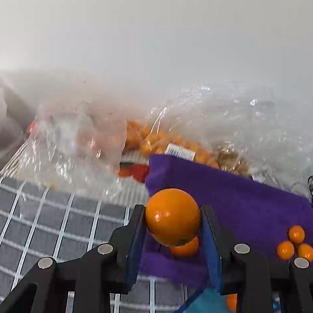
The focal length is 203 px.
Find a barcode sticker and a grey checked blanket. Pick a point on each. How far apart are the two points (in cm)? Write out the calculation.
Barcode sticker: at (181, 150), depth ≈ 39.1 cm
Grey checked blanket: at (21, 227), depth ≈ 20.4 cm
Offset in the image plane ≈ 24.3 cm
Depth offset = 39.1 - 20.4 = 18.7 cm
Total distance = √(offset in the image plane² + depth offset²) = √(24.3² + 18.7²) = 30.7 cm
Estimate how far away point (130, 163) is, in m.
0.379
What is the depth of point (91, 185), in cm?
28.2
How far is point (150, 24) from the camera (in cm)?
34.8
